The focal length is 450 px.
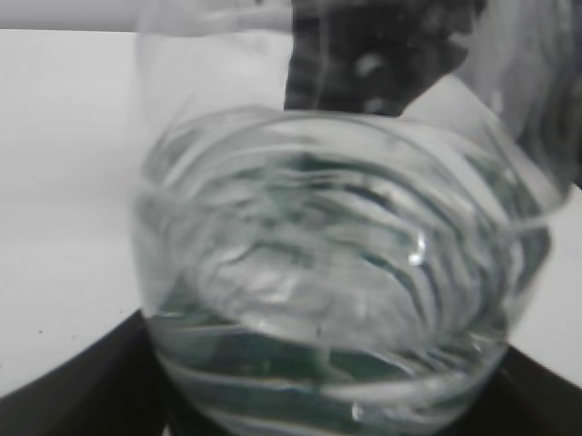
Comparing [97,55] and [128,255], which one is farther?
[97,55]

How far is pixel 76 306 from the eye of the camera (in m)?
0.170

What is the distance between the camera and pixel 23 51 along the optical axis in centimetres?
40.6

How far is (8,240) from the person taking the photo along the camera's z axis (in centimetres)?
19.9

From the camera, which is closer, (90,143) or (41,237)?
(41,237)

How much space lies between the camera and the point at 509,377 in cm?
7.7

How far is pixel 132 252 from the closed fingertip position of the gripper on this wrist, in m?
0.107

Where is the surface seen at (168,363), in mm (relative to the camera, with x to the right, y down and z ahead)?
(-29, 39, 108)

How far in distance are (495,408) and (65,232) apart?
0.189 m

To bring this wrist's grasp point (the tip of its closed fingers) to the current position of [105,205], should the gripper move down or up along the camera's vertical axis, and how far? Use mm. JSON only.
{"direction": "up", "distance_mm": 30}

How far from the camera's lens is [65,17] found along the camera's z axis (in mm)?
500

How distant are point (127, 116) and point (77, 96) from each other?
0.174 feet

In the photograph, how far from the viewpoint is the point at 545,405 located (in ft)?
0.225

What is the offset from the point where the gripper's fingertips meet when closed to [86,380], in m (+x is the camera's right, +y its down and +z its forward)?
(-0.037, -0.002, -0.044)

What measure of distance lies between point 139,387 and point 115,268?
106mm

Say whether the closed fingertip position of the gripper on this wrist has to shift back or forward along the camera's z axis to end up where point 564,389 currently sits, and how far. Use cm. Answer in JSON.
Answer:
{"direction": "back", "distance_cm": 4.7}

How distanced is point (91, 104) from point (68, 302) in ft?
0.633

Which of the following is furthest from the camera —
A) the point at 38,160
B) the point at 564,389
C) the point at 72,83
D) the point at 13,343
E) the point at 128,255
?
the point at 72,83

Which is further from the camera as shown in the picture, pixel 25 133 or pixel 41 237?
pixel 25 133

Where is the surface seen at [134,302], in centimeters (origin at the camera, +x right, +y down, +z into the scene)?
(-6.1, 3.8, 17.4)

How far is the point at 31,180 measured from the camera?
9.38 inches

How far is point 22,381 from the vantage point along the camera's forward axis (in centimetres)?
14.5

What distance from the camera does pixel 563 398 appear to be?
71mm

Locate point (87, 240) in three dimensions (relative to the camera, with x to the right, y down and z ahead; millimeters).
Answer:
(-91, 17, 202)

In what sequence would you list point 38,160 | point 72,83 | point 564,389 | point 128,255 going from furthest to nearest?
point 72,83
point 38,160
point 128,255
point 564,389

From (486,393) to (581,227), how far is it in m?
0.190

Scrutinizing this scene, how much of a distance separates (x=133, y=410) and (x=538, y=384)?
75mm
